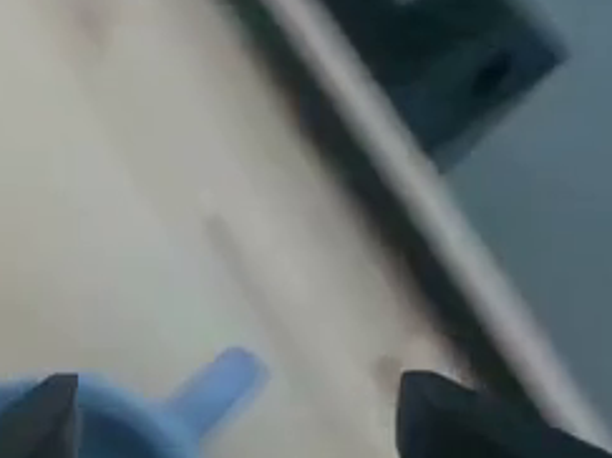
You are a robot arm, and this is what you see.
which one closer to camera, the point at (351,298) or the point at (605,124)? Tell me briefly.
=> Closer: the point at (351,298)
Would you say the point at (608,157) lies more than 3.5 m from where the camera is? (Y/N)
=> N
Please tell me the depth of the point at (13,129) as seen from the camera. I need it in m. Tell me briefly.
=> It's roughly 0.315 m from the lens.
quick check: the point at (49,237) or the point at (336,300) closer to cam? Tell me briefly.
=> The point at (49,237) is nearer.
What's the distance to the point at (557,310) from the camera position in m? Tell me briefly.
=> Somewhere near 1.335 m.
